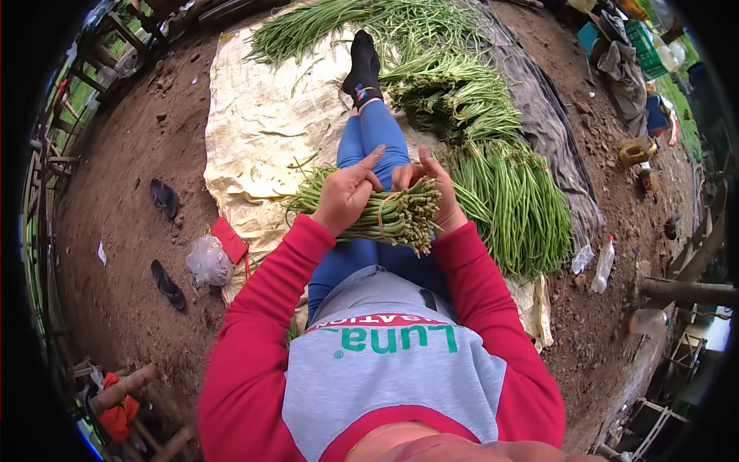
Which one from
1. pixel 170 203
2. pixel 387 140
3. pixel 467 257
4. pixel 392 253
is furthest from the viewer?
pixel 170 203

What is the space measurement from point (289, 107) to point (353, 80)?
0.933 feet

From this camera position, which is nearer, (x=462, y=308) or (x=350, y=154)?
(x=462, y=308)

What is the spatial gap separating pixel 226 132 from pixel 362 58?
0.590 m

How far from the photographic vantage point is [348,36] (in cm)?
75.0

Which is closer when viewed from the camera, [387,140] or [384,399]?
[384,399]

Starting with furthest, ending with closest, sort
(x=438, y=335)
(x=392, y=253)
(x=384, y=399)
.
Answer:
(x=392, y=253) > (x=438, y=335) > (x=384, y=399)

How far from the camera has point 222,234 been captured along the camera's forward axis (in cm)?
70.8

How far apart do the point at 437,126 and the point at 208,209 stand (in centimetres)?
92.3

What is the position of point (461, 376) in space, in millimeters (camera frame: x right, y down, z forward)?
(83, 157, 204)

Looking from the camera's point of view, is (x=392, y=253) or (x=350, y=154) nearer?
(x=392, y=253)

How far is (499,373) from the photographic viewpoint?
0.640 feet

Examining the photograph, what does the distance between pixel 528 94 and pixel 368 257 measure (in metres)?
1.051

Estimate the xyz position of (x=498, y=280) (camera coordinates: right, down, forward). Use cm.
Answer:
(20.0, 9.1, 36.8)

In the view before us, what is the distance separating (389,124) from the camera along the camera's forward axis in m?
0.608

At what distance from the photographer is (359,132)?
63.4 cm

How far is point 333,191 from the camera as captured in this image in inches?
13.13

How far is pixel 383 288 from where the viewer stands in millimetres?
423

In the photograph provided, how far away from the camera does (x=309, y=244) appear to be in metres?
0.338

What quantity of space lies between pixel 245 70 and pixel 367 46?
0.578m

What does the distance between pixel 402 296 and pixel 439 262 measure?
9.2cm

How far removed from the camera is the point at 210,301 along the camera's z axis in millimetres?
707

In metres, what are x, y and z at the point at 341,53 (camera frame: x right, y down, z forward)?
(-0.167, -0.703, 0.753)
